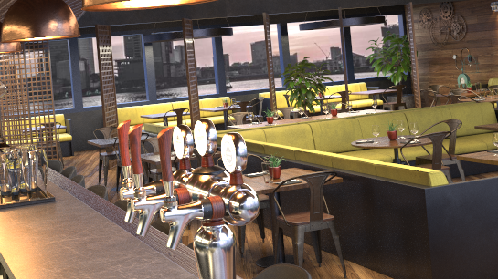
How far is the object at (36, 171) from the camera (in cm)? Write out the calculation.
Edge pixels: (30, 148), (31, 201)
Actual size ≈ 21.7 cm
Size in pixels = √((31 − 30)² + (201 − 148)²) = 53 px
Focal length ≈ 810 px
Distance = focal length × actual size ÷ size in pixels = 810 × 21.7 ÷ 53 = 331.6 cm
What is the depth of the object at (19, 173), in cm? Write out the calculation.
Edge pixels: (15, 147), (16, 198)
Actual size ≈ 21.4 cm
Size in pixels = √((16 − 15)² + (198 − 147)²) = 51 px
Distance = focal length × actual size ÷ size in pixels = 810 × 21.4 ÷ 51 = 339.9 cm
